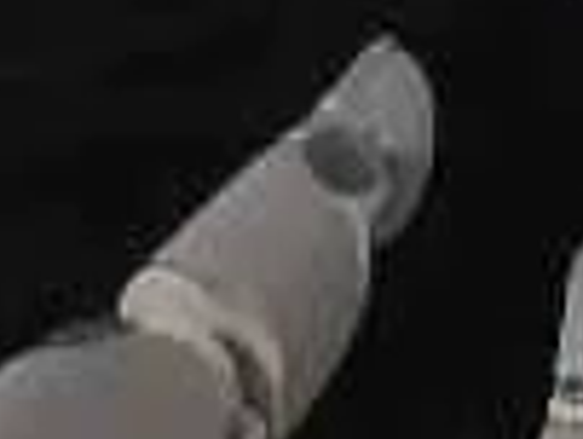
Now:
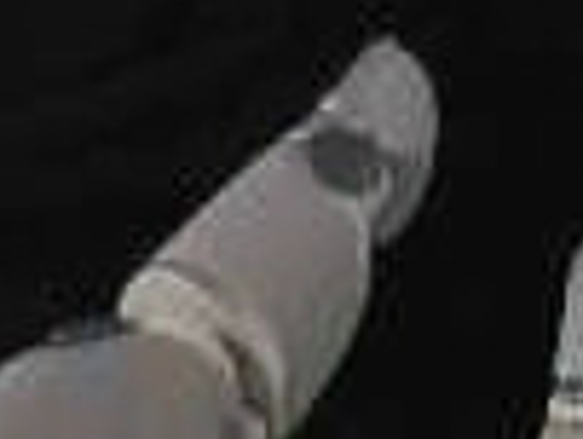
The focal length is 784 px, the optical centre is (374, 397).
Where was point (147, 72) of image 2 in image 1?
[147, 23]
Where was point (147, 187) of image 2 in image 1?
[146, 136]
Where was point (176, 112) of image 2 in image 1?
[175, 63]
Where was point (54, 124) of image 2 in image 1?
[55, 73]
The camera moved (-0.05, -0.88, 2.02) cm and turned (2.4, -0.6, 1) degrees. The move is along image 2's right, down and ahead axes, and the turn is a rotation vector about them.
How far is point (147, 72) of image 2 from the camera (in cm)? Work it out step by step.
Same point in image 1: (147, 23)
Lens distortion: too large to triangulate
Depth by eye ≈ 84.2 cm
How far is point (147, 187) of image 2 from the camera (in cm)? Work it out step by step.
Same point in image 1: (146, 136)
Lens distortion: too large to triangulate
Depth by eye ≈ 78.2 cm
